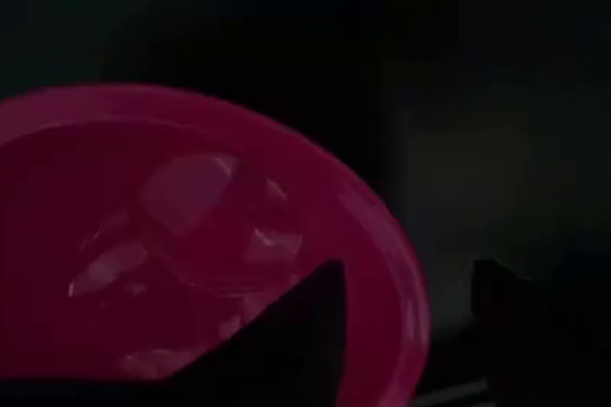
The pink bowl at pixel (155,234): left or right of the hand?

left

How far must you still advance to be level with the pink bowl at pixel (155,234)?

0.04 metres

